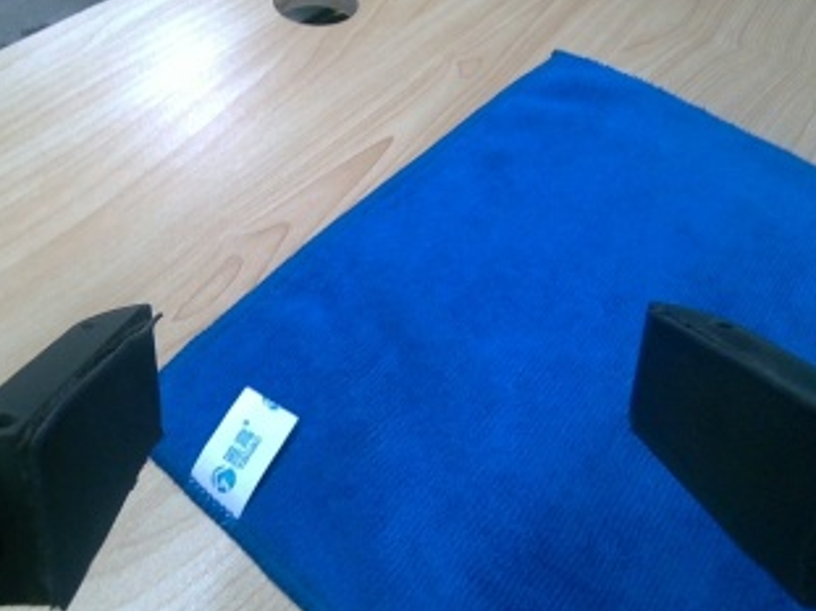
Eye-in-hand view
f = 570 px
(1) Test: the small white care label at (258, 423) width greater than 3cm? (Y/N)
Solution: N
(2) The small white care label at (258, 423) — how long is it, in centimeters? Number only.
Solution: 3.4
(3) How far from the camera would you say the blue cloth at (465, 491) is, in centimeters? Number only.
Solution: 18.0
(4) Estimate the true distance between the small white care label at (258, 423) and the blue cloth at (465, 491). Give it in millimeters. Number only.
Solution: 69
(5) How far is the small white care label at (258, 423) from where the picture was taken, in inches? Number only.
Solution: 7.2
